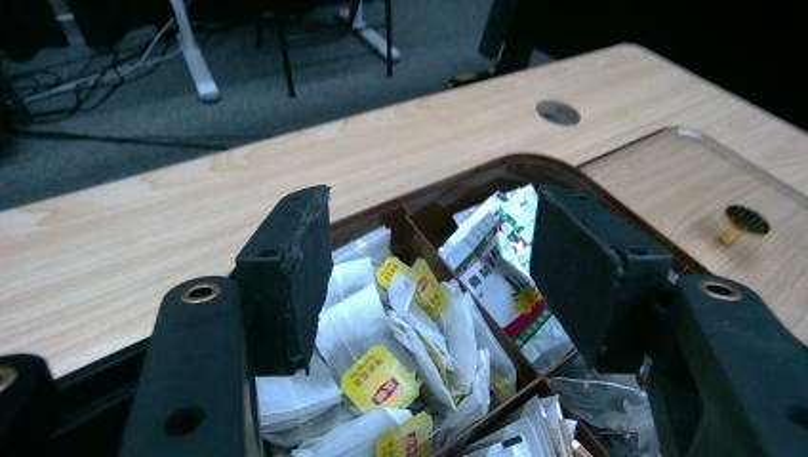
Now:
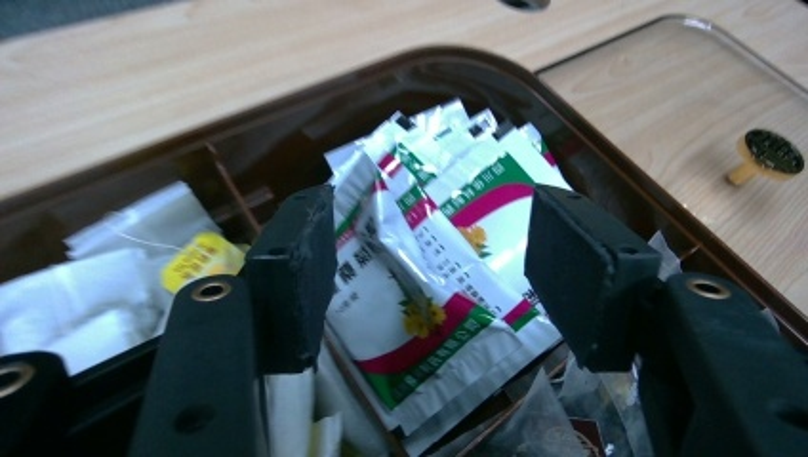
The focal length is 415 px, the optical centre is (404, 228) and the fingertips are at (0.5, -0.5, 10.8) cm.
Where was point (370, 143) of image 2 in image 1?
[481, 208]
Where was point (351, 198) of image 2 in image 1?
[478, 238]
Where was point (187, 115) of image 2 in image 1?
[351, 192]
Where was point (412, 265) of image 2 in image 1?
[521, 271]
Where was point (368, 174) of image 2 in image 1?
[491, 223]
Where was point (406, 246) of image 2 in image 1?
[516, 262]
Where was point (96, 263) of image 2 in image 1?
[348, 266]
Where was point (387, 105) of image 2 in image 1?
[487, 186]
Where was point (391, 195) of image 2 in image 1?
[504, 235]
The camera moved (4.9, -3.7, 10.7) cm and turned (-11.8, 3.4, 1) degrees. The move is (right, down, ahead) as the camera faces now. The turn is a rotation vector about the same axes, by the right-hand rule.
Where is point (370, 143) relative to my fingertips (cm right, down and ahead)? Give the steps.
In image 1: (481, 208)
Lens distortion: small
With the camera's turn undone = (481, 208) rotated by (11.8, -3.4, -1) degrees = (457, 120)
Shift in x = 457 - 370 = 87 px
Pixels from centre = 457 - 404 = 53 px
Depth = (focal length * move right - pixels from centre * move ahead) / shift = (415 * 4.9 - 53 * 10.7) / 87 = (2033.5 - 567.1) / 87 = 1466.4 / 87 = 16.9 cm
Right of the camera = (x - centre x) * depth / focal length = (370 - 404) * 16.9 / 415 = -1.4 cm
Down from the camera = (y - centre y) * depth / focal length = (143 - 228) * 16.9 / 415 = -3.5 cm
From the fingertips = (right, down, depth) - fingertips = (-1.4, -3.5, 16.9) - (0.5, -0.5, 10.8) = (-1.9, -3.0, 6.1) cm
Between the fingers? no
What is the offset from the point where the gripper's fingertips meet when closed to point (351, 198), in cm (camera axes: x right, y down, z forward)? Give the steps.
In image 1: (478, 238)
Lens distortion: small
With the camera's turn undone = (478, 238) rotated by (11.8, -3.4, -1) degrees = (453, 151)
Shift in x = 453 - 351 = 102 px
Pixels from centre = 453 - 404 = 49 px
Depth = (focal length * move right - pixels from centre * move ahead) / shift = (415 * 4.9 - 49 * 10.7) / 102 = (2033.5 - 524.3) / 102 = 1509.2 / 102 = 14.8 cm
Right of the camera = (x - centre x) * depth / focal length = (351 - 404) * 14.8 / 415 = -1.9 cm
Down from the camera = (y - centre y) * depth / focal length = (198 - 228) * 14.8 / 415 = -1.1 cm
From the fingertips = (right, down, depth) - fingertips = (-1.9, -1.1, 14.8) - (0.5, -0.5, 10.8) = (-2.4, -0.6, 4.0) cm
Between the fingers? no
